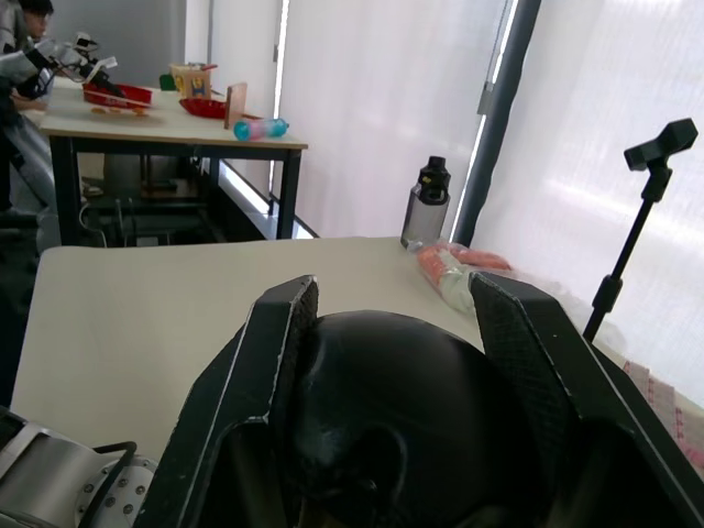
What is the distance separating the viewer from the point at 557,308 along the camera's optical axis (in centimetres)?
7.3

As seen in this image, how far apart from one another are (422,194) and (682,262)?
49.2 centimetres

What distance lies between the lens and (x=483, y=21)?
3.470ft

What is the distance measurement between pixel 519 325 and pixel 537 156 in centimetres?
102.2

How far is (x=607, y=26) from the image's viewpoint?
2.710 ft

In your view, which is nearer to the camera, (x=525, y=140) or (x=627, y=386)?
(x=627, y=386)

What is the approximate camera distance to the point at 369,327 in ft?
0.26

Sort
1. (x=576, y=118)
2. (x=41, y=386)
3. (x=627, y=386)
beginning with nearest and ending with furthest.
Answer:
(x=627, y=386), (x=41, y=386), (x=576, y=118)

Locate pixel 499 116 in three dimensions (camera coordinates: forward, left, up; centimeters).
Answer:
(104.1, -36.2, 36.3)

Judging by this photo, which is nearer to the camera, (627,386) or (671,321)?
(627,386)

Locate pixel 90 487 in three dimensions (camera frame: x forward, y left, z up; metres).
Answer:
(0.261, 0.165, -0.141)

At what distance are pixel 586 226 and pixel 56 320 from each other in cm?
95.5

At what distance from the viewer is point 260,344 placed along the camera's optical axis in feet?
0.22

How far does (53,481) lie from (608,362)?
0.33 m

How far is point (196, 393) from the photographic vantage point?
0.205ft

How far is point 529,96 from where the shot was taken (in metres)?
0.99

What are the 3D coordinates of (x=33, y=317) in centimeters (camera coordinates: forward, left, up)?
(55.8, 42.9, -7.3)

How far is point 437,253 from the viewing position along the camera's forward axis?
815mm

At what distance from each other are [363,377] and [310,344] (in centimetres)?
1.3

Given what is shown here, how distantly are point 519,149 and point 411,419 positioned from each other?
3.525 ft

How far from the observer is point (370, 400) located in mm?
65

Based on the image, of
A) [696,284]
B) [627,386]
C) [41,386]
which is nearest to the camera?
[627,386]

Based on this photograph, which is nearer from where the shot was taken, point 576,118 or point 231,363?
point 231,363
